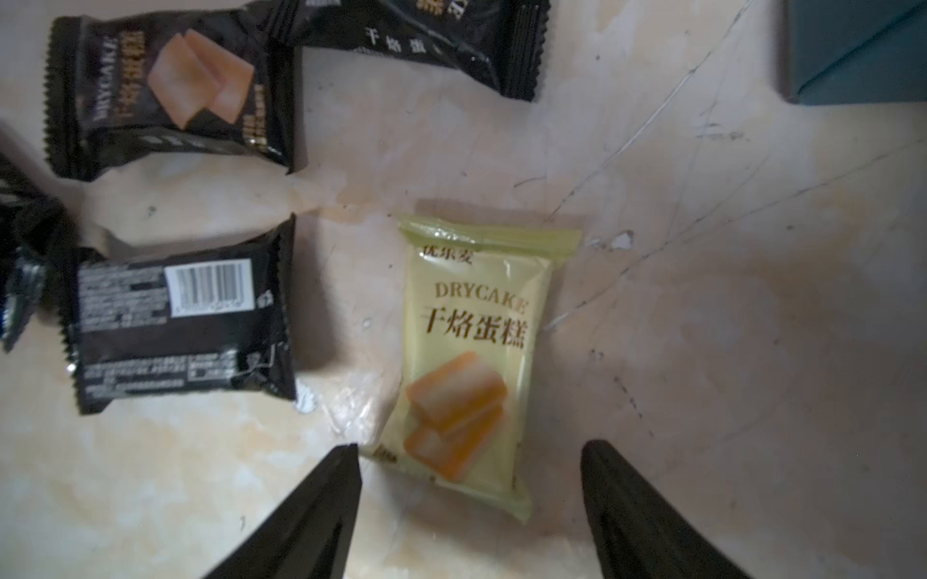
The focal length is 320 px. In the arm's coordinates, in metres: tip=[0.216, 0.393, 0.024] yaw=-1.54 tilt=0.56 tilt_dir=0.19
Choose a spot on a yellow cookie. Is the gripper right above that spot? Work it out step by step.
Yellow cookie: pixel (477, 351)
Spot straight below the gripper: (467, 470)
Error right in the image: about 0.003 m
Error up in the image: about 0.033 m
Image right, in the arm's axes = (cos(yaw), sin(yaw)) = (cos(-1.54), sin(-1.54)) = (0.031, -1.000)
Image up, in the arm's axes = (-sin(yaw), cos(yaw)) = (1.000, 0.031)
Move = error right * image right + error up * image up = 0.003 * (0.031, -1.000) + 0.033 * (1.000, 0.031) = (0.033, -0.002) m
New position = tip + move = (0.216, 0.393) + (0.033, -0.002) = (0.249, 0.391) m
Distance to move = sqrt(0.033^2 + (-0.002)^2) = 0.033 m
Lined up (within 0.02 m)? 0.033 >= 0.02, so no
